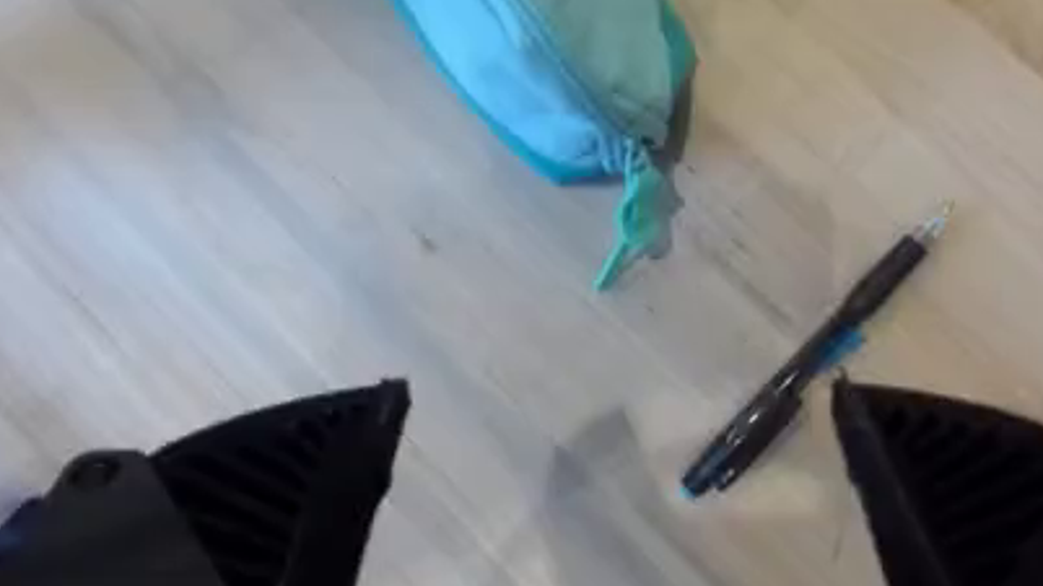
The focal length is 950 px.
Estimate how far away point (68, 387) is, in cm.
41.4
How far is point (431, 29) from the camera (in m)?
0.35
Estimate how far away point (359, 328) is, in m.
0.40
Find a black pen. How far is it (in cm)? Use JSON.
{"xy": [761, 421], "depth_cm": 36.0}
